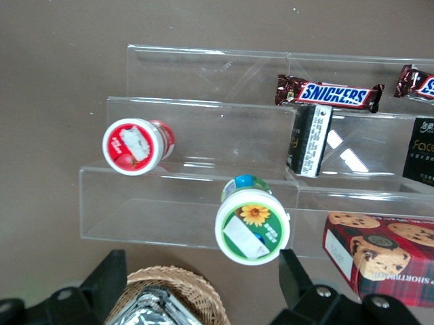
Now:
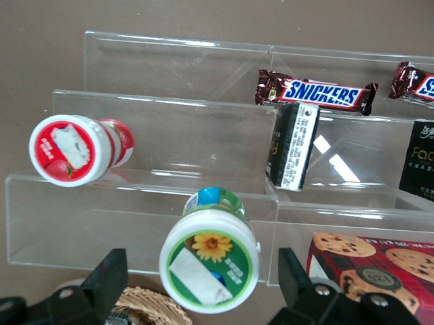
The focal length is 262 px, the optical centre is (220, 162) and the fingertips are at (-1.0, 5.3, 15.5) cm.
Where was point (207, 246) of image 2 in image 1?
[251, 214]
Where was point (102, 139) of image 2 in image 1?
[158, 137]
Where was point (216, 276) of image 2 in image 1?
[258, 237]
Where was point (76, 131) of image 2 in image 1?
[139, 131]
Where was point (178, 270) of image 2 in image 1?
[229, 232]
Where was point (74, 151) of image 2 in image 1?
[138, 147]
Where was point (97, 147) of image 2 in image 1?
[155, 143]
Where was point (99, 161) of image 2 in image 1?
[156, 154]
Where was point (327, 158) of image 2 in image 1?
[339, 150]
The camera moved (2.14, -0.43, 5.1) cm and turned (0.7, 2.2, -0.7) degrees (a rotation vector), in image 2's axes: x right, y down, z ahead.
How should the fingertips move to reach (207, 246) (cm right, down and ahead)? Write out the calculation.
Match in image 1: (251, 214)
Lens distortion: small
Without the rotation = (251, 214) rotated by (-0.7, -2.2, 0.7) degrees = (240, 217)
Parallax in x = 240 - 207 = 33 px
Pixels from centre = 240 - 220 = 20 px
Depth = (focal length · move right - pixels from centre · move ahead) / parallax = (262 · 2.14 - 20 · 5.1) / 33 = (560.68 - 102) / 33 = 458.68 / 33 = 13.9 cm
Right of the camera = (x - centre x) · depth / focal length = (207 - 220) · 13.9 / 262 = -0.7 cm
Down from the camera = (y - centre y) · depth / focal length = (246 - 162) · 13.9 / 262 = 4.5 cm
Offset = (right, down, depth) - fingertips = (-0.7, 4.5, 13.9) - (-1.0, 5.3, 15.5) = (0.3, -0.8, -1.6) cm
Between the fingers? maybe
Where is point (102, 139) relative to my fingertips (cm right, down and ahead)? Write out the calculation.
Match in image 1: (158, 137)
Lens distortion: small
Without the rotation = (158, 137) rotated by (-0.7, -2.2, 0.7) degrees = (148, 139)
Parallax in x = 148 - 102 = 46 px
Pixels from centre = 148 - 220 = -72 px
Depth = (focal length · move right - pixels from centre · move ahead) / parallax = (262 · 2.14 - (-72) · 5.1) / 46 = (560.68 - (-367.2)) / 46 = 927.88 / 46 = 20.2 cm
Right of the camera = (x - centre x) · depth / focal length = (102 - 220) · 20.2 / 262 = -9.1 cm
Down from the camera = (y - centre y) · depth / focal length = (139 - 162) · 20.2 / 262 = -1.8 cm
Offset = (right, down, depth) - fingertips = (-9.1, -1.8, 20.2) - (-1.0, 5.3, 15.5) = (-8.1, -7.1, 4.7) cm
Between the fingers? no
